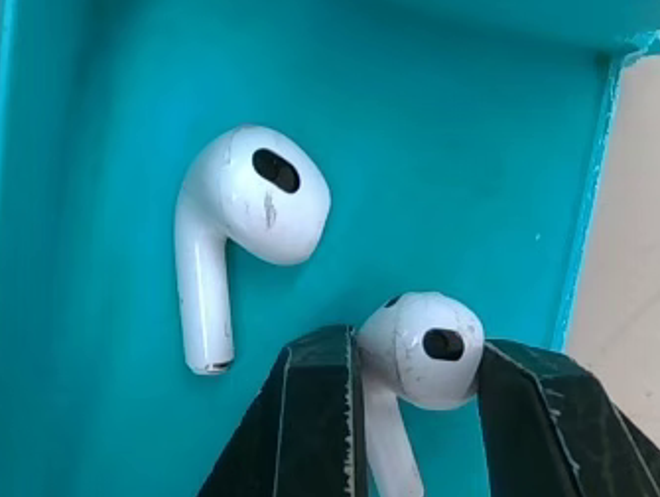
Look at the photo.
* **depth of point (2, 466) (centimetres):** 8.4
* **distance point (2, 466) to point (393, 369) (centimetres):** 4.6
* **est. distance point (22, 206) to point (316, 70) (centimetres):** 4.3
